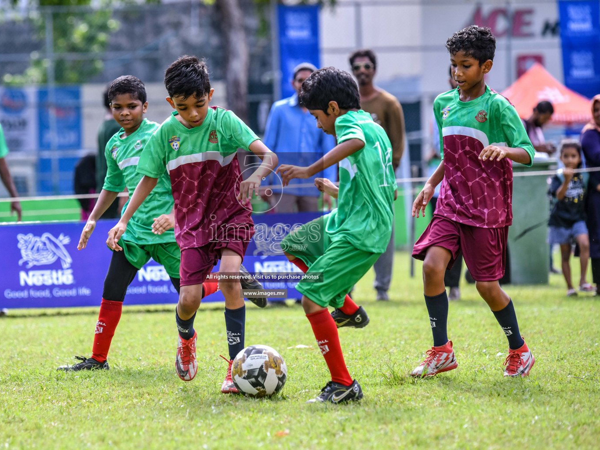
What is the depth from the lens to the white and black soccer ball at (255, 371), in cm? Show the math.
Edge pixels: (231, 371), (287, 371)
Actual size across the view ≈ 29.7 cm
Size in the image = 287 − 231 = 56 px
Focal length ≈ 1390 px
Depth = focal length × actual size / size in the image = 1390 × 29.7 / 56 = 737.2 cm
